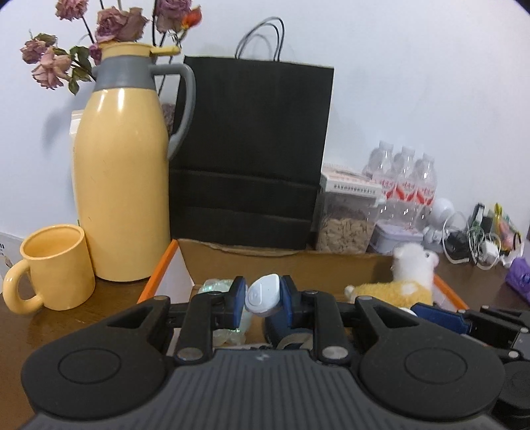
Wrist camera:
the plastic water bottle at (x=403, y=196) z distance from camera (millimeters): 481
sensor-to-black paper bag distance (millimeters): 401
